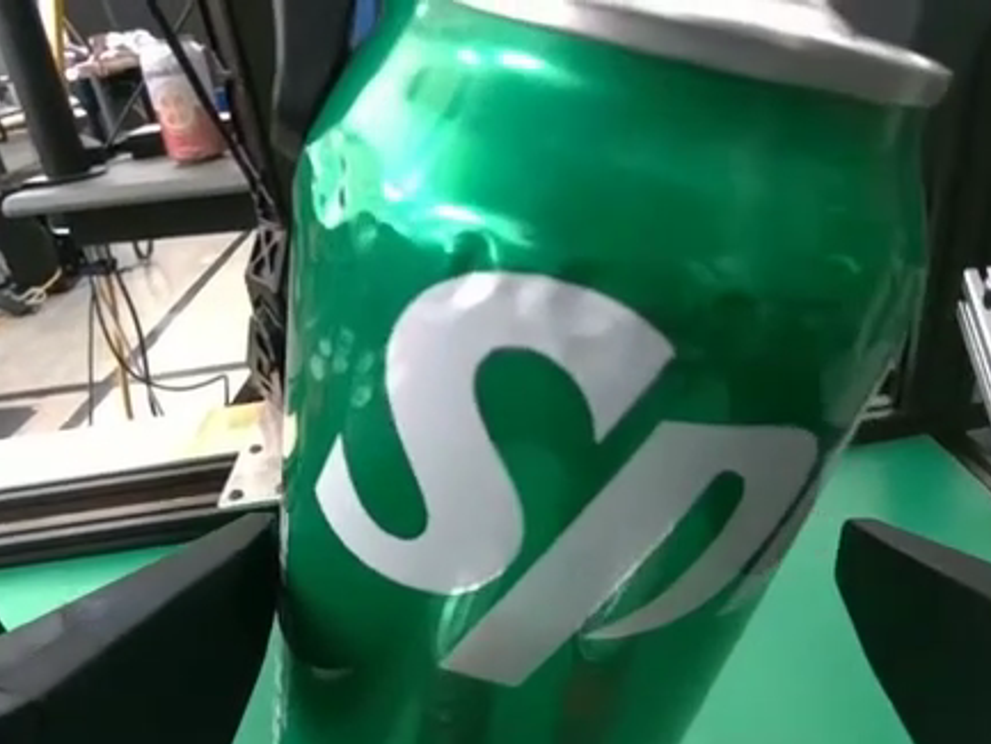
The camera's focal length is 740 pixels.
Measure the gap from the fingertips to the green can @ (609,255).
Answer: 0.060 m
